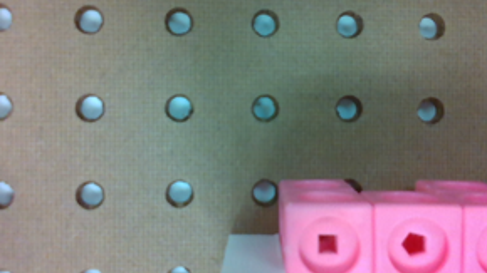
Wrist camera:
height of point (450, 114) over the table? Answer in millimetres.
0
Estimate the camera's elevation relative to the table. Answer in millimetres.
154
